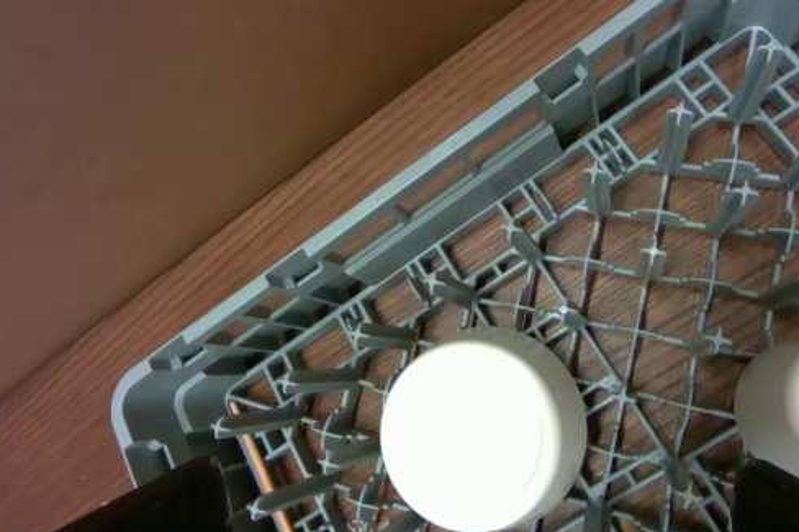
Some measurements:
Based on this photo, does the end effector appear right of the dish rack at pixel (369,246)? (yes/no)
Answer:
yes
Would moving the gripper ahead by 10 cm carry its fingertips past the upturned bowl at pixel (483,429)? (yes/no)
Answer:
no
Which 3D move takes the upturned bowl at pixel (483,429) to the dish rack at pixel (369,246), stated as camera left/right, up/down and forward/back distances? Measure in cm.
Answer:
left by 7.3 / up by 10.0 / forward by 7.0
